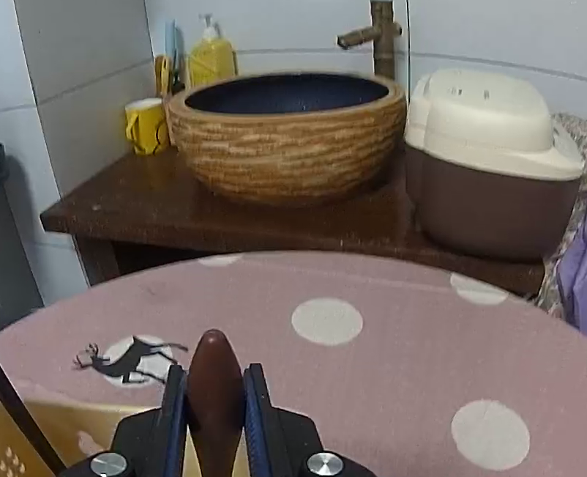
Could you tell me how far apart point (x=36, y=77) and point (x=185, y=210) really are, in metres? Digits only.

0.366

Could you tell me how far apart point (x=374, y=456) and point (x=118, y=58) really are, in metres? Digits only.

0.897

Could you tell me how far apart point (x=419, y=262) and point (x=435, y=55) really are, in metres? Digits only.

0.523

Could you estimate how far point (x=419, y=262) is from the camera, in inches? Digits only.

21.7

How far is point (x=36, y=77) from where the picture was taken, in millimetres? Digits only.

656

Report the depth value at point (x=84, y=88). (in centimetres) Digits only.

77.9

